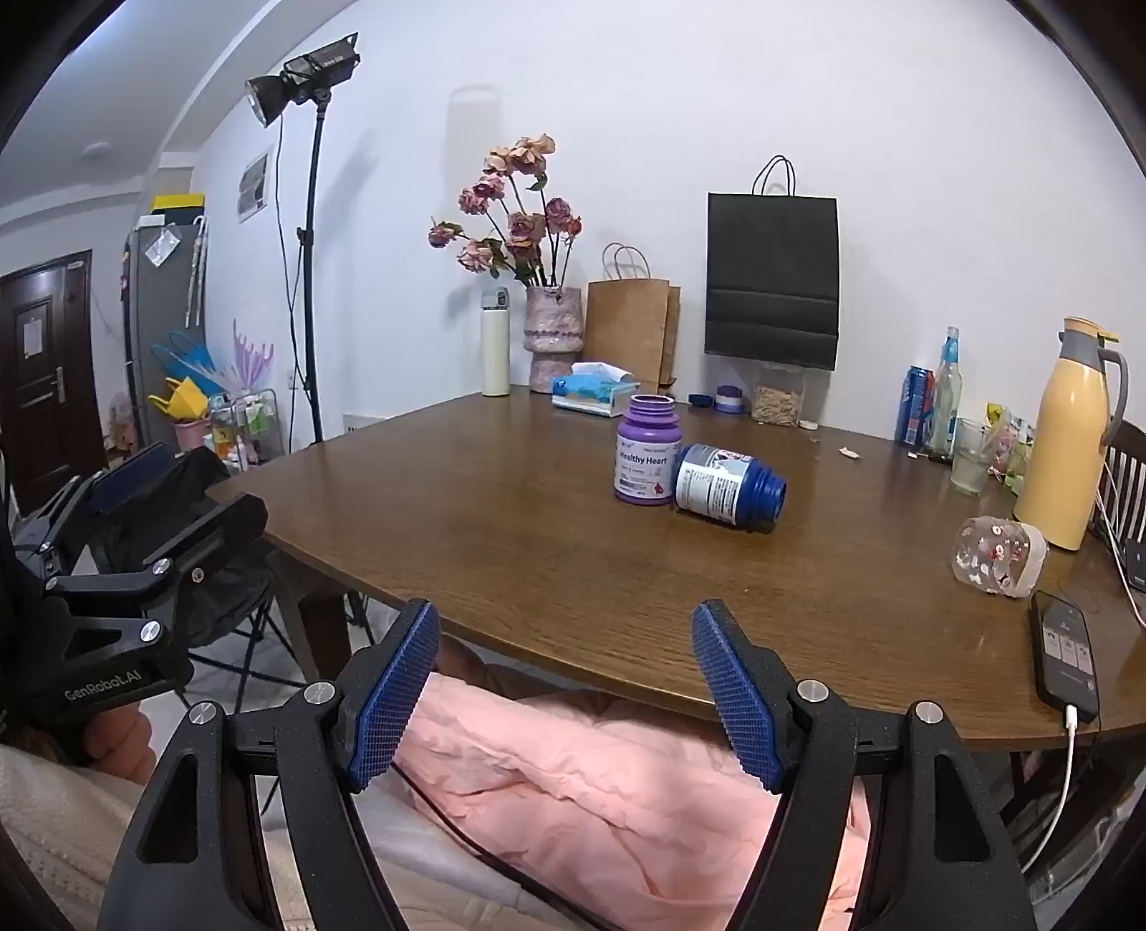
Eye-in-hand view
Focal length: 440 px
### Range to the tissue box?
75.9 centimetres

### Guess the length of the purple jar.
10.4 centimetres

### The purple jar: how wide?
5.7 centimetres

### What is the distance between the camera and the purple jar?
40.1 centimetres

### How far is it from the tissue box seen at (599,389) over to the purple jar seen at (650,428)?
37.6 centimetres

